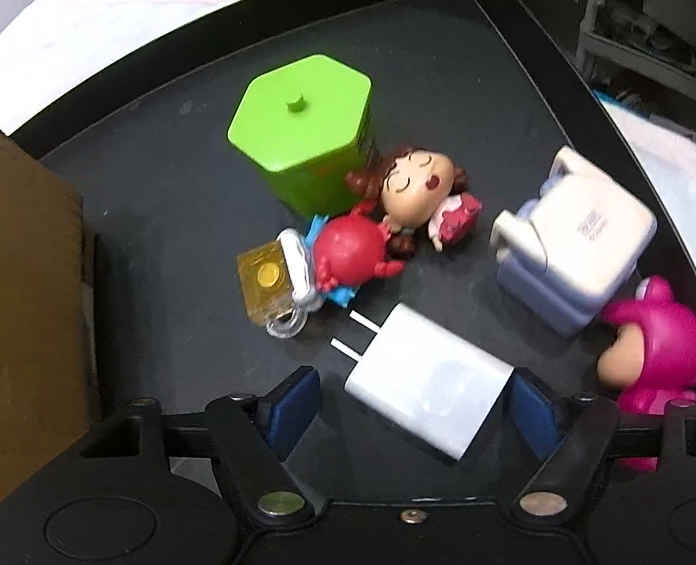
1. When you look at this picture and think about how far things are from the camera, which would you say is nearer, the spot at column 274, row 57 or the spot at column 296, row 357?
The spot at column 296, row 357, it seems.
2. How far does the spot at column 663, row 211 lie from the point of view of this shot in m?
About 0.123 meters.
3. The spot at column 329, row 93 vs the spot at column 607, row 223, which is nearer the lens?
It looks like the spot at column 607, row 223 is nearer.
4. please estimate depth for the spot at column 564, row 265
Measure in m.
It's about 0.117 meters away.
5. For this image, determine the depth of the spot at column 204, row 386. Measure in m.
Its depth is about 0.173 meters.
